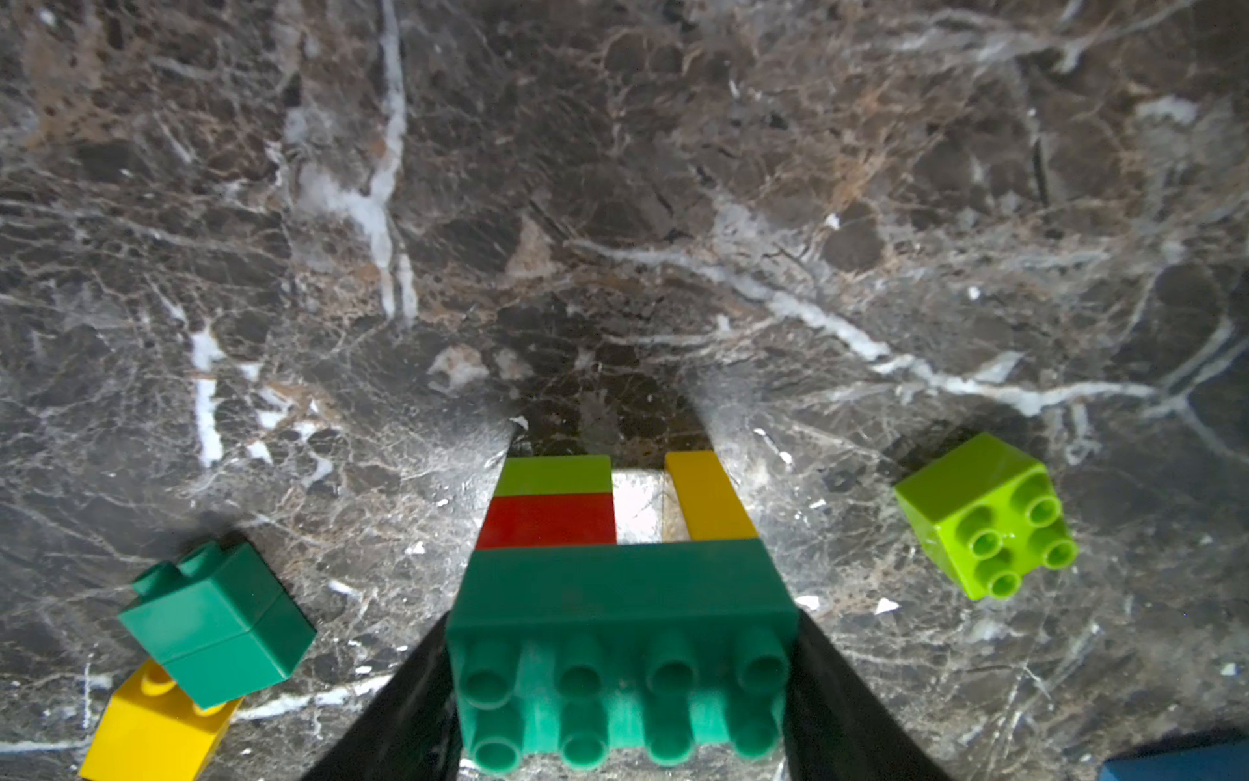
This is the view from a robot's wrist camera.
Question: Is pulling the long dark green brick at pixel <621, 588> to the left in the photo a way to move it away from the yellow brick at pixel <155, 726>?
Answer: no

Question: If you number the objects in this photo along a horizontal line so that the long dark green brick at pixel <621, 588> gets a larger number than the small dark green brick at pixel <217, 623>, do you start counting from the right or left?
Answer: left

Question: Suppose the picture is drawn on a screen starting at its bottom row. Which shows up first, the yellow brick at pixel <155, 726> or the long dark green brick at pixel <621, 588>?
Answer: the yellow brick

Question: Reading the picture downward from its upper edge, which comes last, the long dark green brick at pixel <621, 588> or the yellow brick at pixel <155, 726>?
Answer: the yellow brick

